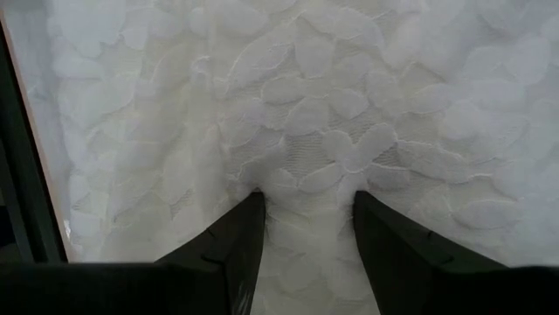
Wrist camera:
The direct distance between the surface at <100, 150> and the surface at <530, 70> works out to 14.4 cm.
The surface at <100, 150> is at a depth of 10.3 cm.
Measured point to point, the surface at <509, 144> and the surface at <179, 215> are 11.0 cm apart.
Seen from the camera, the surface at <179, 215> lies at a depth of 10.1 cm.
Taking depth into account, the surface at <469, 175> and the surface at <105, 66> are 12.8 cm apart.
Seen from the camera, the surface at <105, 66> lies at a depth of 10.0 cm.
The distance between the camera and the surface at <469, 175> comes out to 8.7 cm.
